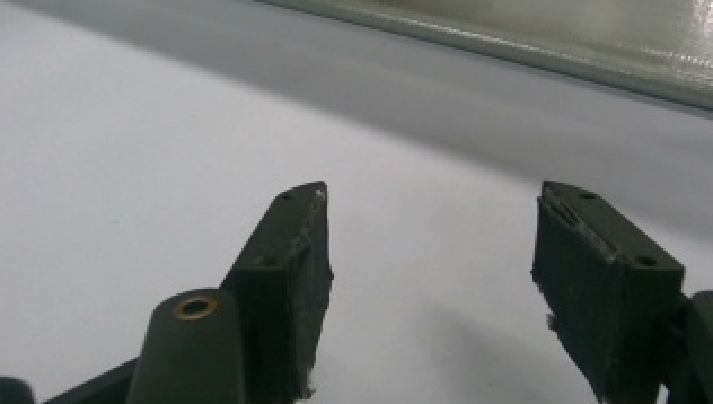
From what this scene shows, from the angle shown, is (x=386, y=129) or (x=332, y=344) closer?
(x=332, y=344)

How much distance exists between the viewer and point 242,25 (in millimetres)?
253

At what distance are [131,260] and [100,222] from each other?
2.4 cm

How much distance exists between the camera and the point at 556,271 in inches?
3.42

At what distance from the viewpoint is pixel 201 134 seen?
0.660 feet

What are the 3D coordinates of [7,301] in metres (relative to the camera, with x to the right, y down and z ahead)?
(-0.109, 0.031, 0.162)

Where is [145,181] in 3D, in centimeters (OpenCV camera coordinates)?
(-7.8, -0.8, 18.8)

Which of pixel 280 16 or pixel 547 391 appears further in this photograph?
pixel 280 16

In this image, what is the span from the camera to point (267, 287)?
2.76 inches

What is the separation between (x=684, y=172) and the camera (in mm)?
151

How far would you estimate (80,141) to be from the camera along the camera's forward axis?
0.210 meters

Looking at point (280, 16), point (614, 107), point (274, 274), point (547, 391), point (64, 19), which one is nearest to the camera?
point (274, 274)

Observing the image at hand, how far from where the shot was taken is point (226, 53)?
0.238 metres

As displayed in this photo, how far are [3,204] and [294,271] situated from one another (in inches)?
6.75

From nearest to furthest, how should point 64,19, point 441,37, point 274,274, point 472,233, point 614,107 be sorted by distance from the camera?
point 274,274 < point 472,233 < point 614,107 < point 441,37 < point 64,19

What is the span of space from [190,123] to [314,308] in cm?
14.7

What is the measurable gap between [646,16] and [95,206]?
0.239 m

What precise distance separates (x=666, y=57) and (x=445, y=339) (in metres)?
0.149

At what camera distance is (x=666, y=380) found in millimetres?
67

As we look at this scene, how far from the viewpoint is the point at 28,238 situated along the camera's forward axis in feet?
0.586

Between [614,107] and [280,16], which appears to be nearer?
[614,107]

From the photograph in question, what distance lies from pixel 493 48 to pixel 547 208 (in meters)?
0.134

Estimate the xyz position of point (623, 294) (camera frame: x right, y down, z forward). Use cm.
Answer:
(3.8, 1.3, 6.7)
